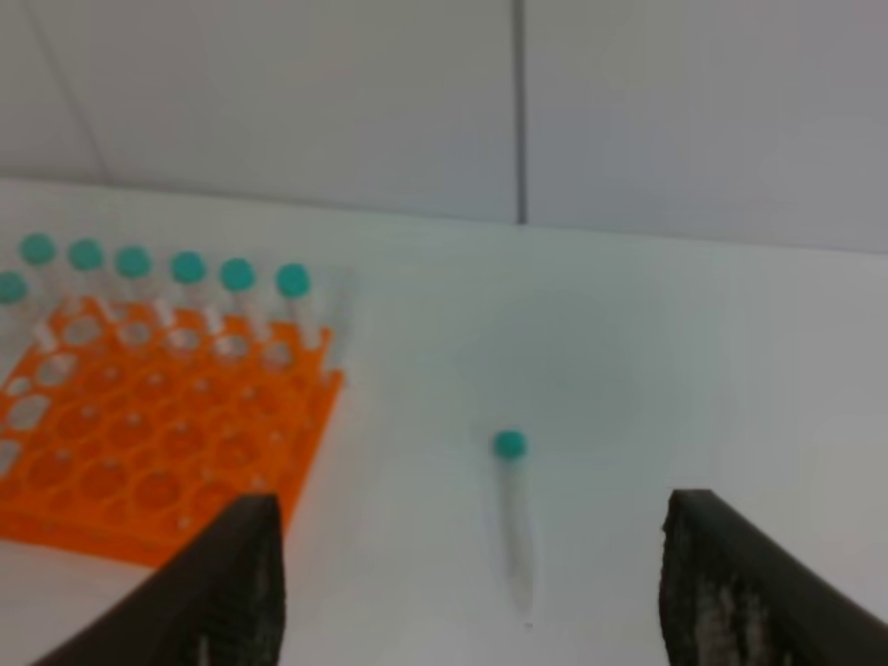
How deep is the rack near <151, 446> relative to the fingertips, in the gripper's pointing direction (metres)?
0.349 m
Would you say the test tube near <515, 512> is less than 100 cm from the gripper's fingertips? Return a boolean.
True
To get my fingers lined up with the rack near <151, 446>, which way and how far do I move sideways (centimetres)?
17.9 cm to the left
